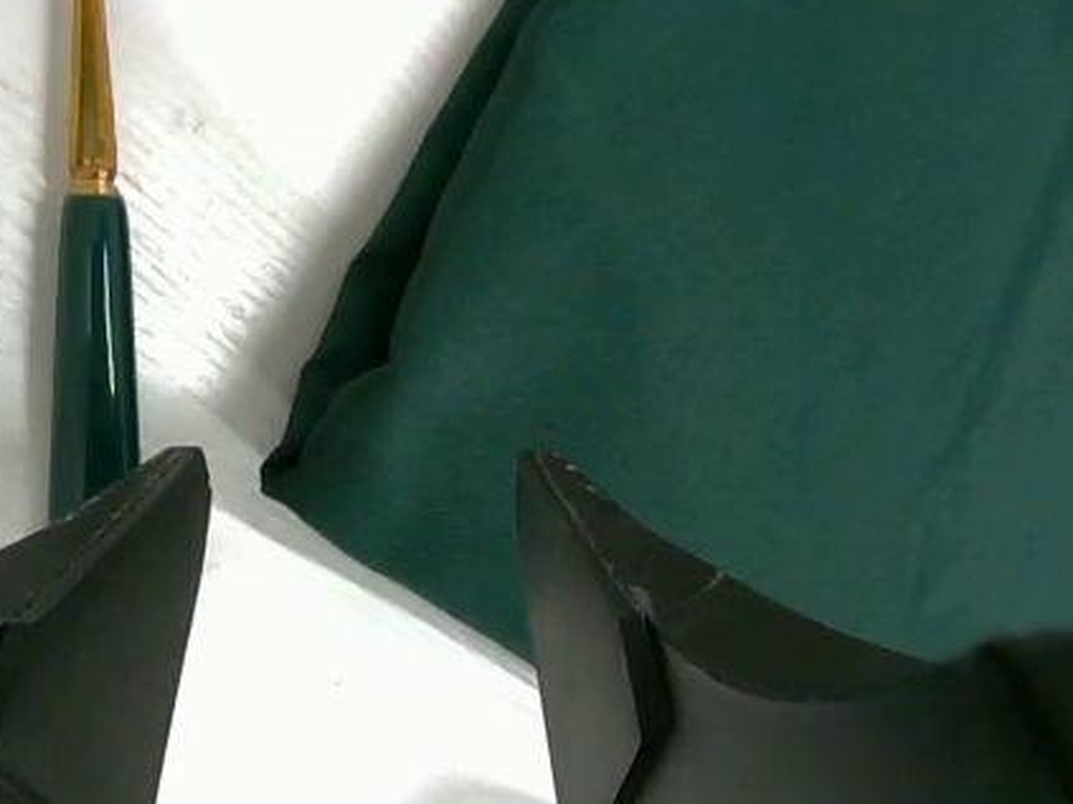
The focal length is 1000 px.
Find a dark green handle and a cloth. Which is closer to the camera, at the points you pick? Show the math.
Dark green handle: at (95, 361), depth ≈ 15.7 cm
Cloth: at (805, 211), depth ≈ 26.7 cm
Depths: 15.7 < 26.7
Closer: dark green handle
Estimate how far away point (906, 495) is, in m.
0.312
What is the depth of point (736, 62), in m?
0.245
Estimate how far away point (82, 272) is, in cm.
15.5
